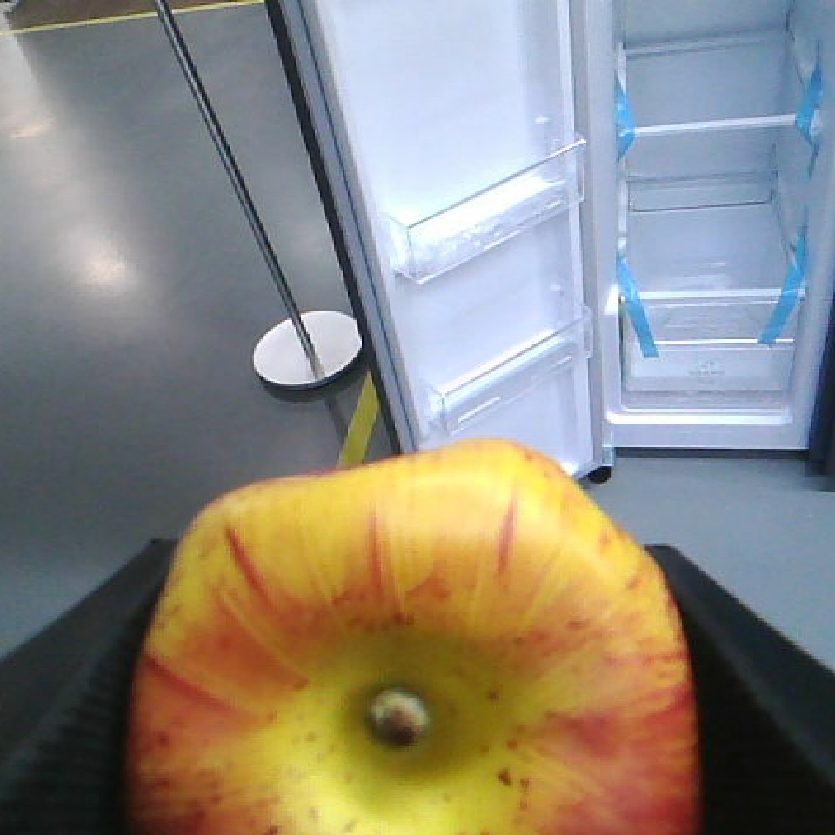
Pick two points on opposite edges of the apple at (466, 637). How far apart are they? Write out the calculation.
Actual size ~ 5.8 cm
Edges: (146, 637), (682, 637)
Size in pixels = 682 - 146 = 536 px
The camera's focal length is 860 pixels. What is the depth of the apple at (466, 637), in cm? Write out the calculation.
Depth = focal length * actual size / size in pixels = 860 * 5.8 / 536 = 9.3 cm
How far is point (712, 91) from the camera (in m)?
1.600
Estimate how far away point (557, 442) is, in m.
1.508
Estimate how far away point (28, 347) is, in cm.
236.6
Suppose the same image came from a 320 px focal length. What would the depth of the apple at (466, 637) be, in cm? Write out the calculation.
Depth = focal length * actual size / size in pixels = 320 * 5.8 / 536 = 3.5 cm
